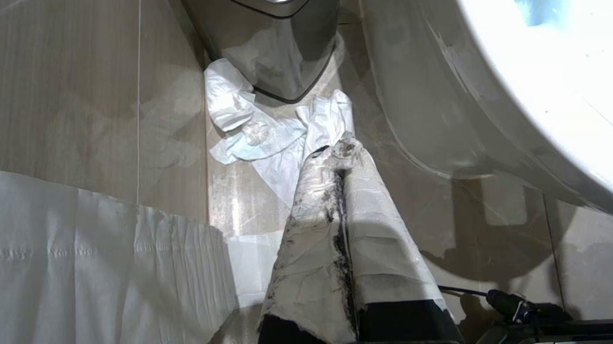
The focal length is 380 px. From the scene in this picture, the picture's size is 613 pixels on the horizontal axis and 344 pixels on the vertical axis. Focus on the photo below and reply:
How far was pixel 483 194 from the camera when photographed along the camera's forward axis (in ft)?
2.321

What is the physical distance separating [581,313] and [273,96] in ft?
2.240

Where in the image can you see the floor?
(172,108)

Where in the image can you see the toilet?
(452, 97)

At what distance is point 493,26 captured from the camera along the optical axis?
0.214 meters

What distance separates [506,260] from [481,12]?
592 mm

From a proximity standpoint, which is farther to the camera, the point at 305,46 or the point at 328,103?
the point at 328,103

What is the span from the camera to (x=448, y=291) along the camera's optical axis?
2.204 ft

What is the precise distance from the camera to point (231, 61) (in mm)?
649

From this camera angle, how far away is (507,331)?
452 mm

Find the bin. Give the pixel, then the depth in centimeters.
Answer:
(271,34), 48.1 centimeters

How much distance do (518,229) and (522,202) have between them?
0.050 m

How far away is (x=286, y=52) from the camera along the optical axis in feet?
1.719

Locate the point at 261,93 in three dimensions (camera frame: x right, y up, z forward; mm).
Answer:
(-87, 152, 734)

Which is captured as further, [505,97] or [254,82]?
[254,82]

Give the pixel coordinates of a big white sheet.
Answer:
(67, 265)

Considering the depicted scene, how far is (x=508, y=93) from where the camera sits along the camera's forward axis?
212 millimetres

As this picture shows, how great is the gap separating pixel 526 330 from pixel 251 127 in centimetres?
53.0

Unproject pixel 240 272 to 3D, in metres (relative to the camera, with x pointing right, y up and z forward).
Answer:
(-0.120, -0.185, 0.691)

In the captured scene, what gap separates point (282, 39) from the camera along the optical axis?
19.30 inches

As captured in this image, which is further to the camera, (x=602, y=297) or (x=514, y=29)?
(x=602, y=297)
